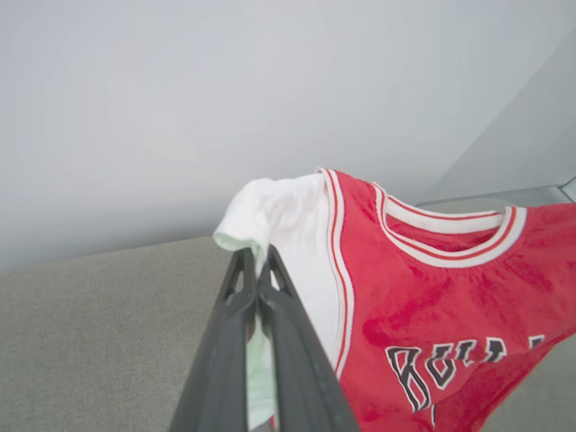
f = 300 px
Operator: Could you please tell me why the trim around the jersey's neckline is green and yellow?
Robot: It isn't; the trim is red and white.
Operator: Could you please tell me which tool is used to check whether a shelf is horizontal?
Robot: A spirit level.
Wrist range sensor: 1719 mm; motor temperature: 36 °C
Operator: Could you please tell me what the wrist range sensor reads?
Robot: 1719 mm
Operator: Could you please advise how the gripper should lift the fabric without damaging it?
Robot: Pinch a fold gently and lift slowly.
Operator: Say how far the pale wall at [115, 89] is from point [464, 67]. (Unit: cm)
Robot: 48.5
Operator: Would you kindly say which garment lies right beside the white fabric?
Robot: The red jersey is next to it.
